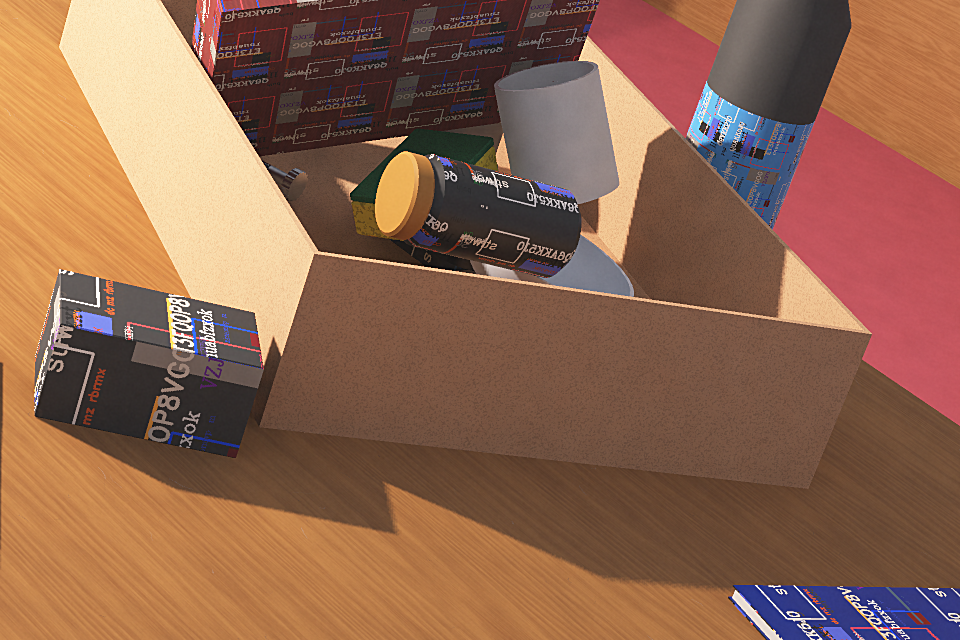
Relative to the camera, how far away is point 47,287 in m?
1.71

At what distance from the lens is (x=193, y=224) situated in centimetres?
177.6

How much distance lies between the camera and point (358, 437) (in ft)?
5.42

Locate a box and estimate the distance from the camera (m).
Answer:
(147, 364), 1.541 m

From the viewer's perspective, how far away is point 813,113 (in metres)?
2.01

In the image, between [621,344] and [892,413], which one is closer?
[621,344]

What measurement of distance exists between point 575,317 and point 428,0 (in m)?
0.27

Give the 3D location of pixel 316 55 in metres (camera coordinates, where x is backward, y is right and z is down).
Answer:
(-1.822, -0.112, -0.181)

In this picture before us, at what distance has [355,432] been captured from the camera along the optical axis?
5.412ft

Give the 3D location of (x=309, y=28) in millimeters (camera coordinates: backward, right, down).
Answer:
(-1789, -115, -196)

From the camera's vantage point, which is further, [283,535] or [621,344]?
[621,344]

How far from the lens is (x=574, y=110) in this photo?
1.84 metres

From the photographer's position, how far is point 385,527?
1.56m

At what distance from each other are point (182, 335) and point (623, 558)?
0.30m

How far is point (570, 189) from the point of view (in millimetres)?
1853

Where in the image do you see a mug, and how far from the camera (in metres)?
(559, 128), 1.839 metres

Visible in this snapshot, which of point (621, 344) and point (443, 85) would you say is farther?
point (443, 85)

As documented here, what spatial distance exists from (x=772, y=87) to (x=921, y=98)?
2.95 m

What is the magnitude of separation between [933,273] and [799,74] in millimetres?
2421
